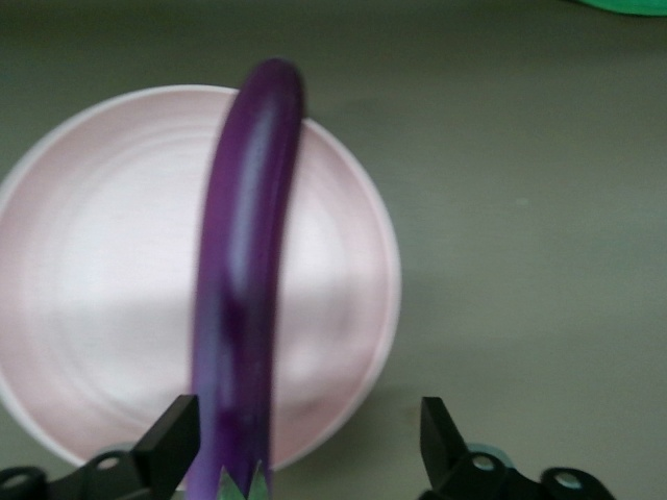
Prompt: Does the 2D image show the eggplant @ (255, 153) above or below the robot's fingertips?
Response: above

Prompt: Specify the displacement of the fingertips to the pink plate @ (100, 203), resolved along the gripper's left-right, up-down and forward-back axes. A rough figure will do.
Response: 4 inches left / 3 inches up / 2 inches forward

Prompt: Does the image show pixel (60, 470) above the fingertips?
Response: no

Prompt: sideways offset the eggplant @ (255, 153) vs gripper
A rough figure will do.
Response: 1 inch left

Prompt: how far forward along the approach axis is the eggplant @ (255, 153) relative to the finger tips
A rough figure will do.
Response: 1 inch

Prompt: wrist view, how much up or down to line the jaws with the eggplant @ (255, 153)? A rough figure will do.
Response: 4 inches up

